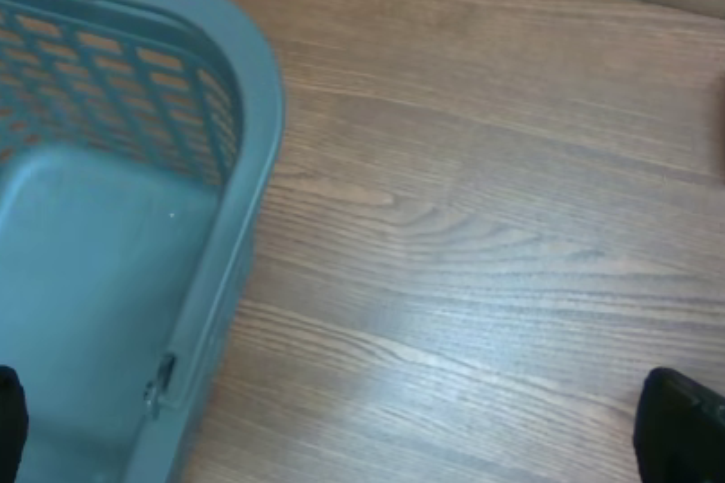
The gap from the gripper tips to the basket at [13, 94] is around 16.2 inches.
